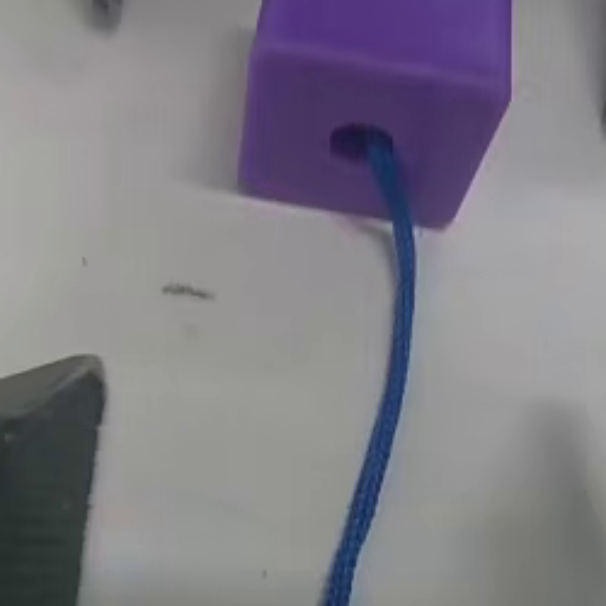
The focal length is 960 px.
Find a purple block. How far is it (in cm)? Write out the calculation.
Location: (386, 15)
Edge pixels: (257, 33), (510, 79)
Apparent span = √((510 − 257)² + (79 − 33)²) = 257 px
Actual span ≈ 2.8 cm
Depth = focal length × actual span ÷ apparent span = 960 × 2.8 ÷ 257 = 10.5 cm
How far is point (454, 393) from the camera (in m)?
0.116
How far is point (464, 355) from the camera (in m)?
0.119
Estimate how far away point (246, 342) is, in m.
0.117
